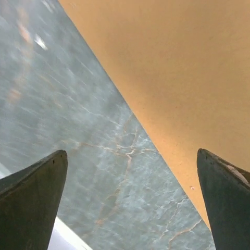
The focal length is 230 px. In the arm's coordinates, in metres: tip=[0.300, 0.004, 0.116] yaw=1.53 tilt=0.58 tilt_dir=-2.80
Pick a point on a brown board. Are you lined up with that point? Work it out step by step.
Brown board: at (232, 67)
Where the gripper would land: (154, 110)
Offset right in the image ≈ 0.073 m
Offset up in the image ≈ 0.047 m
Image right, in the arm's axes = (cos(yaw), sin(yaw)) = (cos(1.53), sin(1.53)) = (0.041, 0.999)
Image up, in the arm's axes = (-sin(yaw), cos(yaw)) = (-0.999, 0.041)
Move = offset right × image right + offset up × image up = 0.073 × (0.041, 0.999) + 0.047 × (-0.999, 0.041) = (-0.044, 0.075) m
New position = tip + move = (0.300, 0.004) + (-0.044, 0.075) = (0.256, 0.079) m
Length of the move = √((-0.044)² + 0.075²) = 0.087 m
Lined up (within 0.02 m)? 0.087 ≥ 0.02, so no
